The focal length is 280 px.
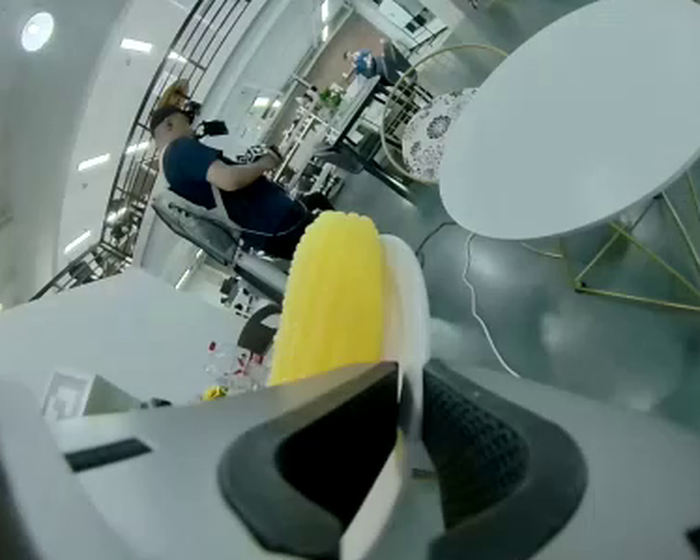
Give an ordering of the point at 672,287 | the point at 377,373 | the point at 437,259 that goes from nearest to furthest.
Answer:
the point at 377,373
the point at 672,287
the point at 437,259

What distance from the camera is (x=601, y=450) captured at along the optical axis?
4.5 cm

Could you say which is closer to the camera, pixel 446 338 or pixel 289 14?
pixel 446 338

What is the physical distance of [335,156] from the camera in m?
2.30

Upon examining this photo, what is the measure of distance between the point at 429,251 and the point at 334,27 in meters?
5.58

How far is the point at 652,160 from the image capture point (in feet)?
0.48

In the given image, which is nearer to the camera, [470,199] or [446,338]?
[470,199]

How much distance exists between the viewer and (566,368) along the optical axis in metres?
0.69

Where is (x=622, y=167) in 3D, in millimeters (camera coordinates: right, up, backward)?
(254, 99, -175)

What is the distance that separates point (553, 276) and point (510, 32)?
2.84 metres

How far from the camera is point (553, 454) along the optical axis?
51 mm

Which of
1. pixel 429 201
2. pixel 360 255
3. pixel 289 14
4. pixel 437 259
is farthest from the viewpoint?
pixel 289 14

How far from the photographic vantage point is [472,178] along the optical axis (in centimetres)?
39.6

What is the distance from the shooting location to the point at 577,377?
0.65 metres

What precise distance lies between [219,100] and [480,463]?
5.18 metres

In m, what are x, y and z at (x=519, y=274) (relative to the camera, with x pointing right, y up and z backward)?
(0.643, 0.004, -0.962)

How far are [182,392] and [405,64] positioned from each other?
3672 millimetres

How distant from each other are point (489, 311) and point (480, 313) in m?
0.05

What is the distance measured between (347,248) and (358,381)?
65mm

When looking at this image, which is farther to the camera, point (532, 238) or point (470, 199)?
point (470, 199)

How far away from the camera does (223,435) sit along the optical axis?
0.06 metres

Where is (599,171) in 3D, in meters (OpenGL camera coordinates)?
(0.247, 0.102, -0.199)

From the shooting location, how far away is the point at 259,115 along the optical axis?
15.121 ft
